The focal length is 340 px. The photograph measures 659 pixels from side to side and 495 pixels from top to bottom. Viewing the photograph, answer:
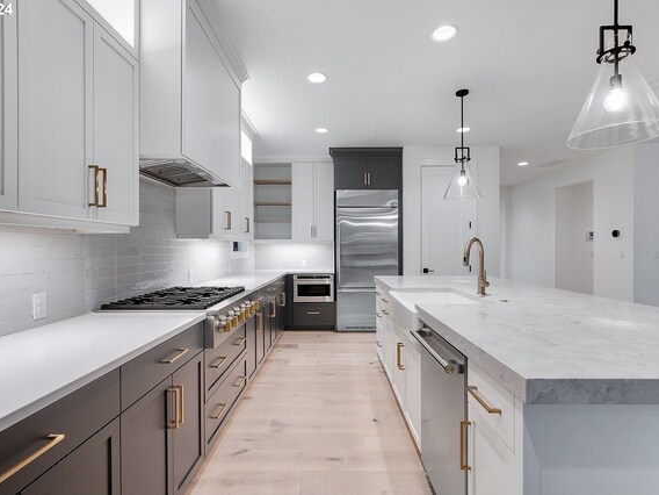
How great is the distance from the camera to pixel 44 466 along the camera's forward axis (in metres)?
0.83

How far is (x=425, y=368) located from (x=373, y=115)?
9.28 ft

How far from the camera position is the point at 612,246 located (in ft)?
16.4

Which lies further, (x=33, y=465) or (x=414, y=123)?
(x=414, y=123)

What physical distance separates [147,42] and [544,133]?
173 inches

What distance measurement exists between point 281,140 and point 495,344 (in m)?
3.96

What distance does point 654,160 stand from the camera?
460 cm

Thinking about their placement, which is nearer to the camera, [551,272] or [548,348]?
[548,348]

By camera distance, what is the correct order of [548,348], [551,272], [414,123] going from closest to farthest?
[548,348] → [414,123] → [551,272]

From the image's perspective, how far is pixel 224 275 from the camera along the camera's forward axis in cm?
398

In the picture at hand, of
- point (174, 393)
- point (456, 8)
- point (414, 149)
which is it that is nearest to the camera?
point (174, 393)

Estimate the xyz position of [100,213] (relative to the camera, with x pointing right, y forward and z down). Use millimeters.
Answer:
(-975, 1441, -145)

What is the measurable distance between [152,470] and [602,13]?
133 inches

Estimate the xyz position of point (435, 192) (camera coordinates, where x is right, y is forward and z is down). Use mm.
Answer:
(1489, 4733, -772)

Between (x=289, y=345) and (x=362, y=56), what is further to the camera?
(x=289, y=345)

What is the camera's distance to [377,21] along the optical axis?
2.14 m

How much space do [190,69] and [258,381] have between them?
2.52 m

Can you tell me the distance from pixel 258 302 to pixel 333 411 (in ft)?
3.61

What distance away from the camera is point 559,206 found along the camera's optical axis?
6477 millimetres

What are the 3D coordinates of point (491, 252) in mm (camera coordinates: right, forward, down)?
(2299, 4789, 75)

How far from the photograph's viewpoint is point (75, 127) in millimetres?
1304

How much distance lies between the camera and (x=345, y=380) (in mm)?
3103

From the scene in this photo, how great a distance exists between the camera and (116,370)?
1105 millimetres
